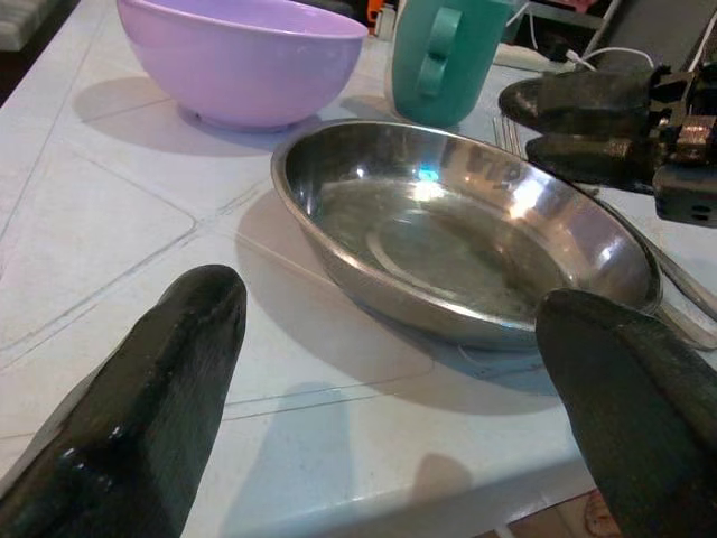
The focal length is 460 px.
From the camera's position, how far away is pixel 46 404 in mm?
115

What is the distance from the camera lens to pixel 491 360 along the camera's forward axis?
0.17 meters

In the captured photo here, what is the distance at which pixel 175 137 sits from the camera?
25.7 cm

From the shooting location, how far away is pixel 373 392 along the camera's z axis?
0.14 meters

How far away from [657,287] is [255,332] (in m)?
0.14

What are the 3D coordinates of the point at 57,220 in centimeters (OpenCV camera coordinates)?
(-12.0, -1.9, 17.7)

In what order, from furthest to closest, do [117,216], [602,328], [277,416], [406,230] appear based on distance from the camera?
[406,230] → [117,216] → [277,416] → [602,328]

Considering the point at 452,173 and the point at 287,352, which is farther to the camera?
the point at 452,173

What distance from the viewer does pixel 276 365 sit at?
142 millimetres

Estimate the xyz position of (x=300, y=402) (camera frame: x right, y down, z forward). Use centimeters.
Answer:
(-1.8, 3.9, 13.3)

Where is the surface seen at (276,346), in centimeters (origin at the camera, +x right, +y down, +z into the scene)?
(-2.8, 2.6, 14.8)

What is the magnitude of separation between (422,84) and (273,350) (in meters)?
0.24

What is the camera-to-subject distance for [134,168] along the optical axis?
0.726 ft

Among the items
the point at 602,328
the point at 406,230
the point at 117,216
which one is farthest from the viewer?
the point at 406,230

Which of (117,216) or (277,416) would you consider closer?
(277,416)

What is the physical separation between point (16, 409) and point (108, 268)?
2.34 inches

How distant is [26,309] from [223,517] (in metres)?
0.09

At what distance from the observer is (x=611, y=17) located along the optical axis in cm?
92.5

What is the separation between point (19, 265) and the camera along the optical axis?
0.15 m

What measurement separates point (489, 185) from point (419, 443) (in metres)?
0.16

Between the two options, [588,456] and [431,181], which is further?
[431,181]

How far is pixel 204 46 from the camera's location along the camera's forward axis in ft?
0.72

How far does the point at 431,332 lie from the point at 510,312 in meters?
0.05
